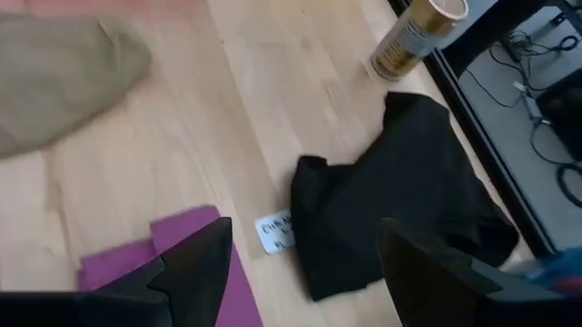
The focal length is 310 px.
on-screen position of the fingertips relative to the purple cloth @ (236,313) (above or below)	Above
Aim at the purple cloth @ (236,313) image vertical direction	Down
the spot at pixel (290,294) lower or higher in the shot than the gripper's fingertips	Lower
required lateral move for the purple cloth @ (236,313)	Left
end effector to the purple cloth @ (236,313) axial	9.6 centimetres
